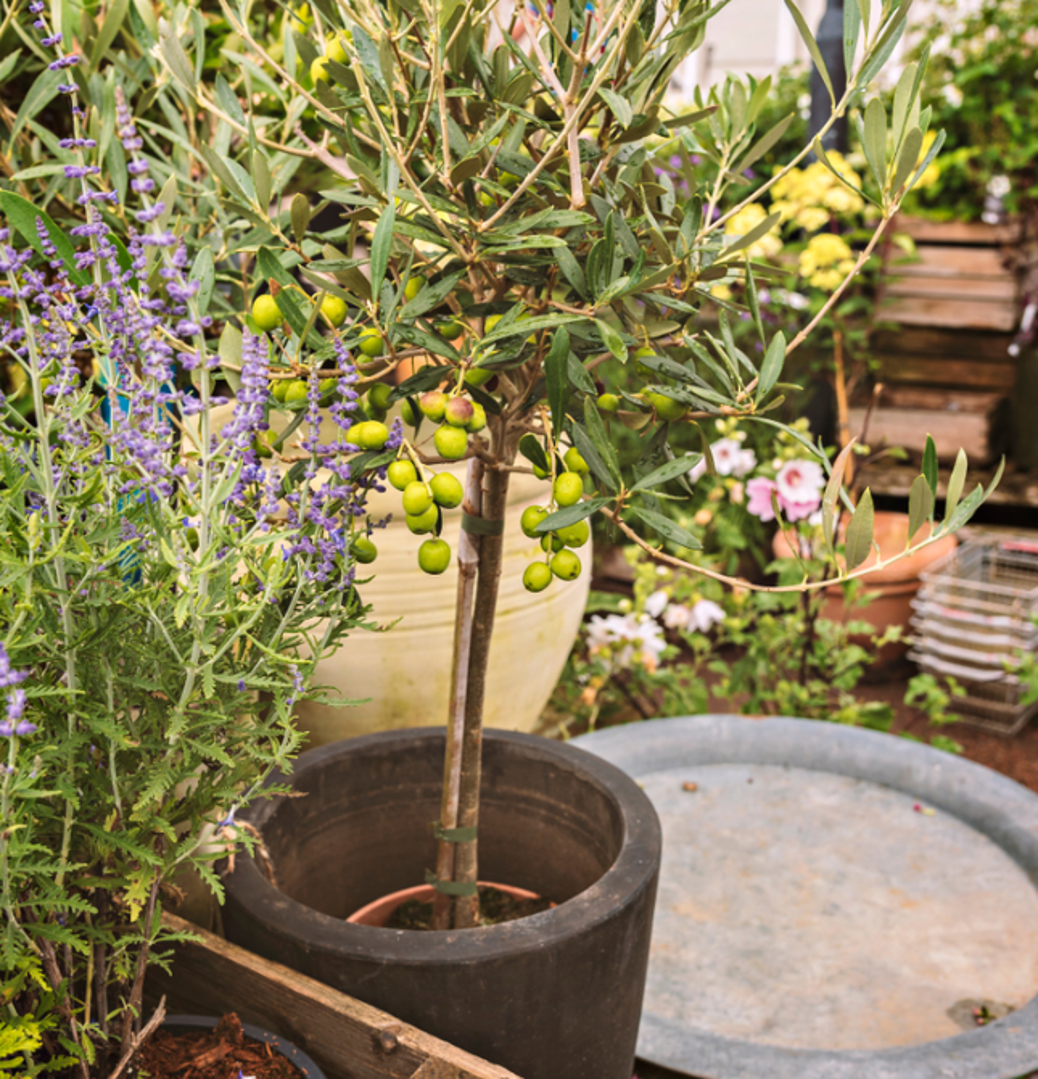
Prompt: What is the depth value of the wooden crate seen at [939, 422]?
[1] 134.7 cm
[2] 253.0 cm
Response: [2] 253.0 cm

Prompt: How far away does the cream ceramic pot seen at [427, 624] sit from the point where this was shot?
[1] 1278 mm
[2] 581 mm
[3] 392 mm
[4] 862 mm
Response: [1] 1278 mm

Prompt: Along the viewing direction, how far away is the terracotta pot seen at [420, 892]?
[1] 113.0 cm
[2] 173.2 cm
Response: [1] 113.0 cm

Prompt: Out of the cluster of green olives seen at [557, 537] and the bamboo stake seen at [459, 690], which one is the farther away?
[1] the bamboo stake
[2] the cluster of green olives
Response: [1] the bamboo stake

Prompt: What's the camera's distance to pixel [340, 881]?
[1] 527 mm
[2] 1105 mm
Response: [2] 1105 mm

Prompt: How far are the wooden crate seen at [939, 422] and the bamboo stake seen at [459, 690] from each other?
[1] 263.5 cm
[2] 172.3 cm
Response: [2] 172.3 cm

